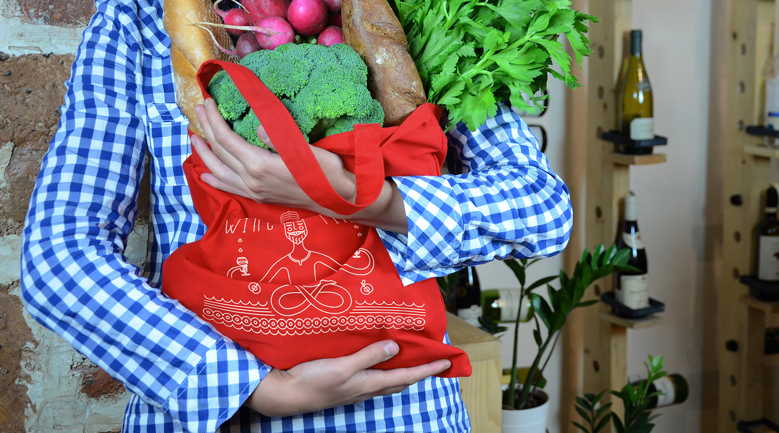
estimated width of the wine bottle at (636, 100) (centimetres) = 7.9
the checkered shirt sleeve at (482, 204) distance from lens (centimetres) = 84.3
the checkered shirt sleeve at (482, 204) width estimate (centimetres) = 15.7
